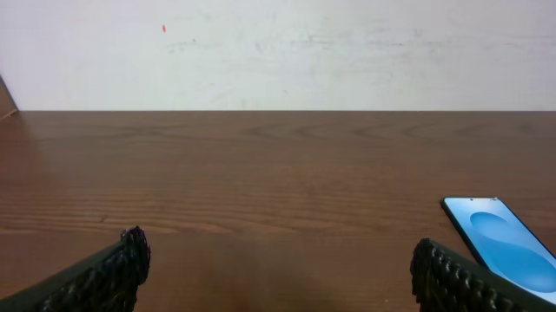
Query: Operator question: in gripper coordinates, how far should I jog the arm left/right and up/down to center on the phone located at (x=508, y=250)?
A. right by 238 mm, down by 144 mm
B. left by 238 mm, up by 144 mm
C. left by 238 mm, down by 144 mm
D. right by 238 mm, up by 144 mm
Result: A. right by 238 mm, down by 144 mm
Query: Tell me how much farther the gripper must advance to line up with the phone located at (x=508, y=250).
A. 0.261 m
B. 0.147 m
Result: B. 0.147 m
